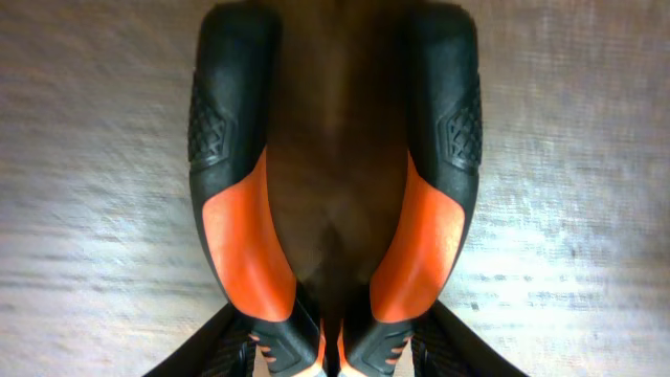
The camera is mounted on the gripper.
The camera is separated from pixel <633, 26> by 6.2 centimeters.
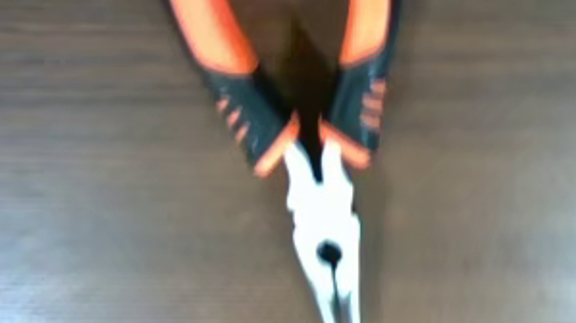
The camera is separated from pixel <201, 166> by 19.1 centimeters.
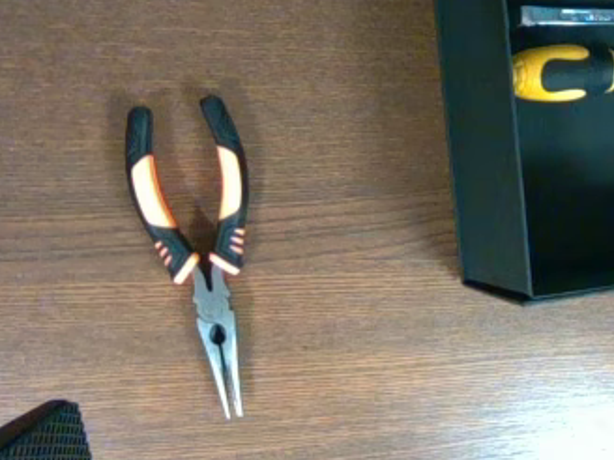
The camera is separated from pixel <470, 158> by 31.1 centimeters.
